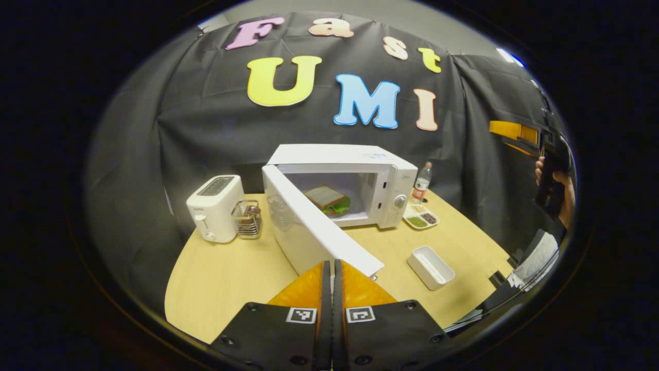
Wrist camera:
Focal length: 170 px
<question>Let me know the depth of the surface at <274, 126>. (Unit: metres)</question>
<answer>Approx. 0.66 metres.</answer>
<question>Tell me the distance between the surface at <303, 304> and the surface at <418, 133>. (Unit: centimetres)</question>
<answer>Approx. 104 centimetres.</answer>
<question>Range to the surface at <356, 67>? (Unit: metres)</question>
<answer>Approx. 0.61 metres.</answer>
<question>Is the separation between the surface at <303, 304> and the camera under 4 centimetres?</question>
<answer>Nope.</answer>
